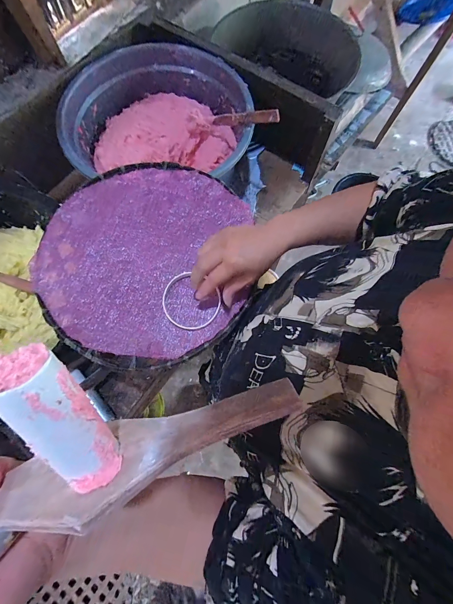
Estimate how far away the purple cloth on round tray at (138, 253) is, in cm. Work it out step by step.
Edge pixels: (37, 293), (246, 293)
Physical span ~ 34.1 cm
Span in pixels = 246 - 37 = 209 px
Focal length ~ 280 px
Depth = focal length * physical span / span in pixels = 280 * 34.1 / 209 = 45.7 cm
